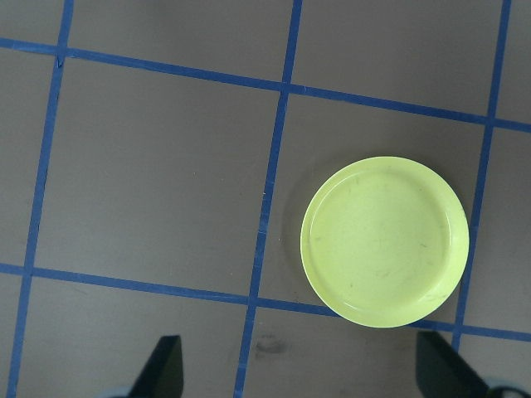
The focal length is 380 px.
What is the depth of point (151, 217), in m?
0.414
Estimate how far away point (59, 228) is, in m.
0.410
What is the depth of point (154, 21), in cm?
40.8
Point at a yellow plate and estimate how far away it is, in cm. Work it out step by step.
Position in the image: (384, 234)
Opposite edges: (324, 302), (444, 181)
Apparent size = sqrt((444 - 324)**2 + (302 - 181)**2) = 170 px
Real size ~ 18.5 cm
Depth = focal length * real size / apparent size = 380 * 18.5 / 170 = 41.4 cm
